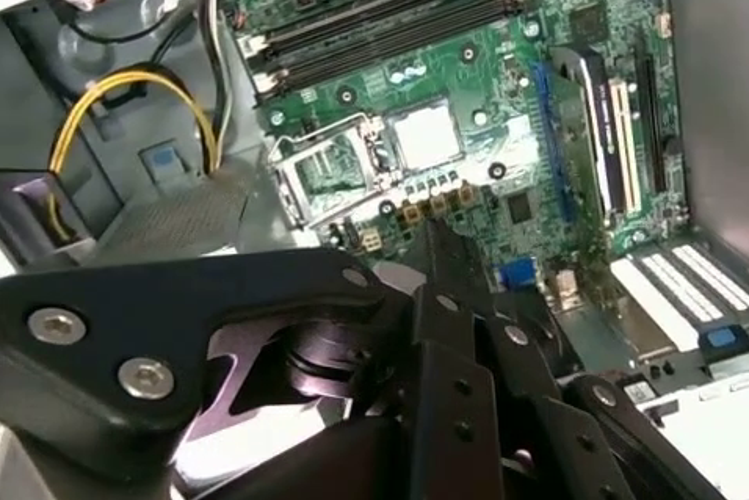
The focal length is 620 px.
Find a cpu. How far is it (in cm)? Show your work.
Location: (423, 132)
Edges: (418, 110), (436, 165)
Size in pixels = sqrt((436 - 418)^2 + (165 - 110)^2) = 58 px
Physical size ≈ 3.5 cm
Distance = focal length * physical size / size in pixels = 620 * 3.5 / 58 = 37.4 cm
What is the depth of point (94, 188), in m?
0.38
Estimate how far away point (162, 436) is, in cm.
7.1
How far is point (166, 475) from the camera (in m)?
0.08
